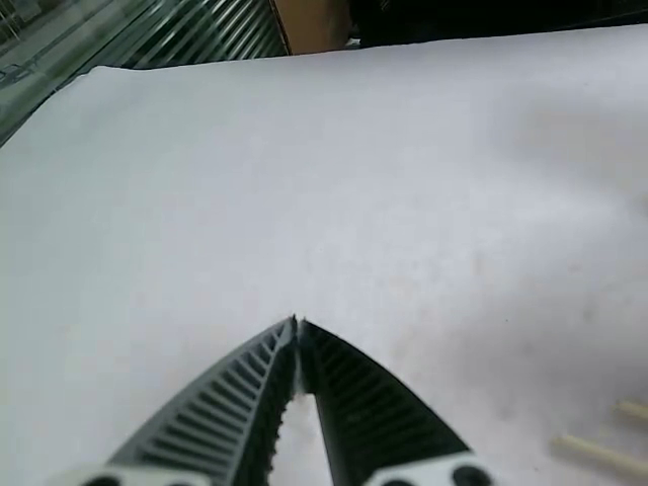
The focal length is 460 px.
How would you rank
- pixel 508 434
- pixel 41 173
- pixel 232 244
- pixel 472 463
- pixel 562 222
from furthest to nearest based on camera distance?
pixel 41 173 → pixel 232 244 → pixel 562 222 → pixel 508 434 → pixel 472 463

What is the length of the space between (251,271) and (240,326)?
0.037 m

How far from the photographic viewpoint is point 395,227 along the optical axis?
0.273 meters

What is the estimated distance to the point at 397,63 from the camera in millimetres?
405

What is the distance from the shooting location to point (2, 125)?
19.71 inches

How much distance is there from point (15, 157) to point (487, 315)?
0.444 m

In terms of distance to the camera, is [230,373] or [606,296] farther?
[606,296]

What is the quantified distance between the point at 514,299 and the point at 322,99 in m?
0.244

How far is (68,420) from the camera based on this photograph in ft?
0.770

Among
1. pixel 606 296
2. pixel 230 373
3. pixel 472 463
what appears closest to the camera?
pixel 472 463

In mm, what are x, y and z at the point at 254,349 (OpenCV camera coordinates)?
(-18, 27, 119)

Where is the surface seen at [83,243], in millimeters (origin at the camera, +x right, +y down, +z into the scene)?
(-171, 0, 326)

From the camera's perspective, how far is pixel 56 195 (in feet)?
1.231

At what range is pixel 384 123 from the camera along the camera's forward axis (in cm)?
34.8

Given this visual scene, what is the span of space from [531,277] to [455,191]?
7.5cm

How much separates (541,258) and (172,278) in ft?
0.694

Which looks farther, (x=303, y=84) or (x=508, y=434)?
(x=303, y=84)

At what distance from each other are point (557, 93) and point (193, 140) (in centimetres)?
28.4

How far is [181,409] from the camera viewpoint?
93mm

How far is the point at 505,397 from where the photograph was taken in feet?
0.640

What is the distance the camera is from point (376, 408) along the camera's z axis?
9.5cm

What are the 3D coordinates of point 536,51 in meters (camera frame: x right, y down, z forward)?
(0.170, -0.155, 0.369)

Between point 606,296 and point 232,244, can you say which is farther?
point 232,244
